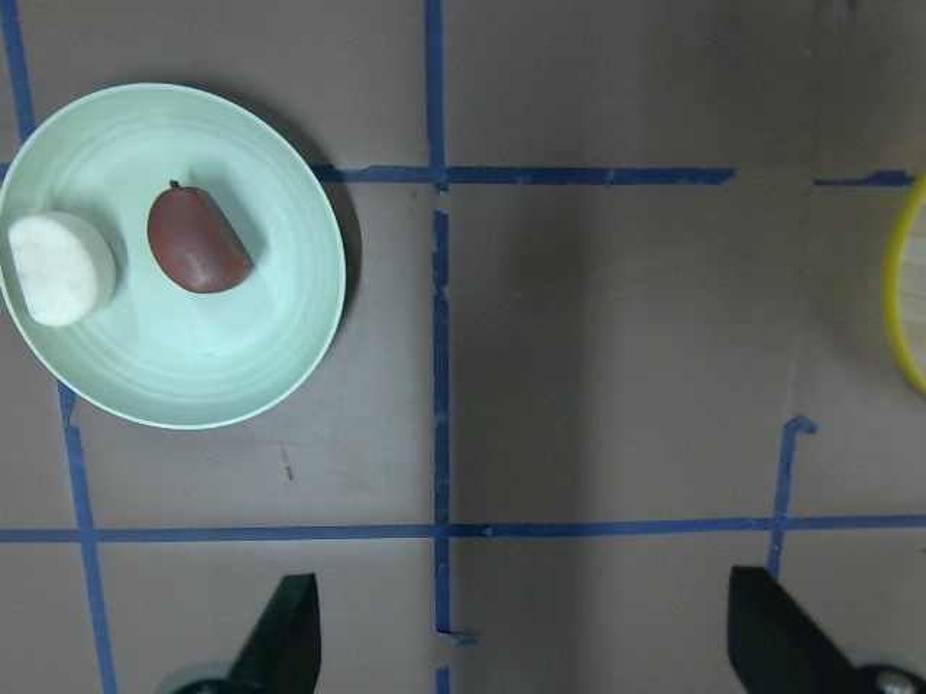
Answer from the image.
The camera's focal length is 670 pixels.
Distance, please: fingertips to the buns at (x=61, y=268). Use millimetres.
Roughly 339 mm.

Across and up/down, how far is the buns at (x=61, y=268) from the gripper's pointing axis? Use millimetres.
242 mm left, 78 mm up.

